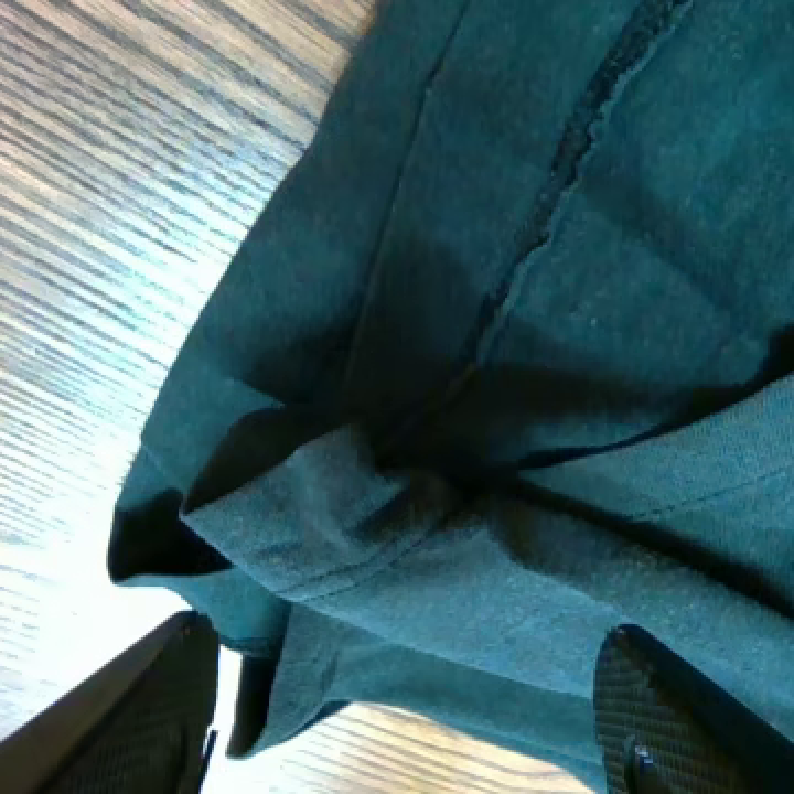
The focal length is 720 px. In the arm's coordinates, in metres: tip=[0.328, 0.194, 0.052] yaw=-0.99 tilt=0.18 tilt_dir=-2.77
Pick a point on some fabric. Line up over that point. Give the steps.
Fabric: pixel (647, 362)
Going straight down, the gripper lands at: (419, 412)
Offset right in the image ≈ 0.041 m
Offset up in the image ≈ 0.014 m
Image right, in the arm's axes = (cos(yaw), sin(yaw)) = (cos(-0.99), sin(-0.99)) = (0.549, -0.836)
Image up, in the arm's axes = (-sin(yaw), cos(yaw)) = (0.836, 0.549)
Move = offset right × image right + offset up × image up = 0.041 × (0.549, -0.836) + 0.014 × (0.836, 0.549) = (0.034, -0.027) m
Goal = tip + move = (0.328, 0.194) + (0.034, -0.027) = (0.362, 0.167) m
Distance to move = √(0.034² + (-0.027)²) = 0.043 m
Already lined up (within 0.02 m)? 0.043 ≥ 0.02, so no
